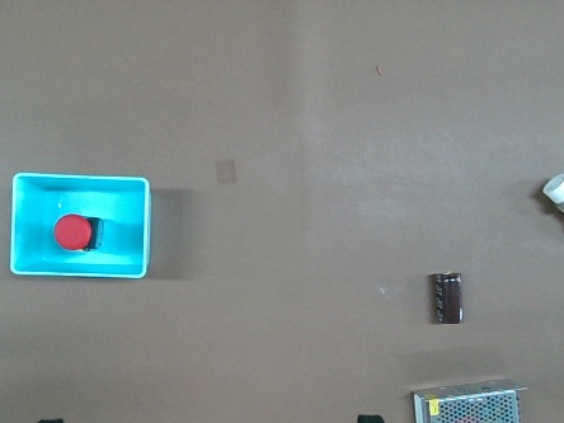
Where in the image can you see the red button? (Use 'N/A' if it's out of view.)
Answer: (71, 231)
